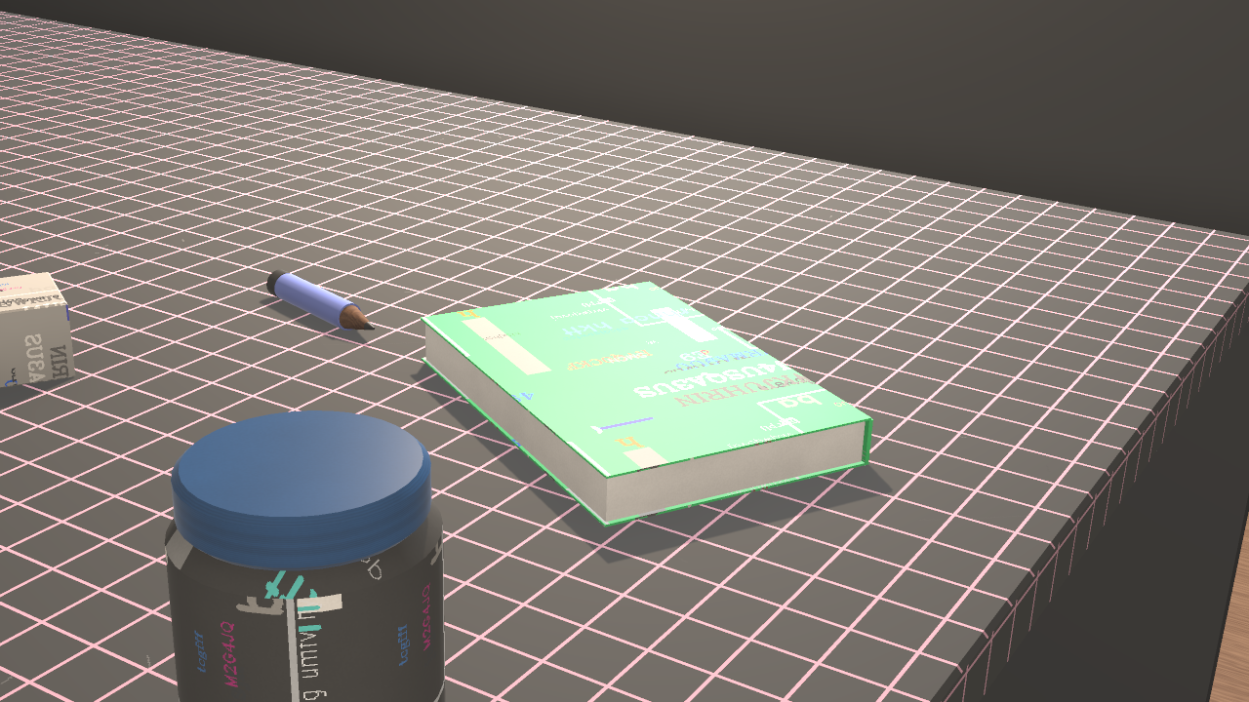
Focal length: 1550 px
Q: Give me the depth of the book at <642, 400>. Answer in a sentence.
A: The range from the camera to the book at <642, 400> is 64.8 centimetres.
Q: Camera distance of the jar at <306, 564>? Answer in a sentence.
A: In this image, the depth of the jar at <306, 564> is roughly 37.8 centimetres.
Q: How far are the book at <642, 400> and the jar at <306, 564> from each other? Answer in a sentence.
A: The real-world distance between the book at <642, 400> and the jar at <306, 564> is approximately 28.5 centimetres.
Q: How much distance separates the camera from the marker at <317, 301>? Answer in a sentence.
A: The marker at <317, 301> appears at a camera distance of 77.4 centimetres.
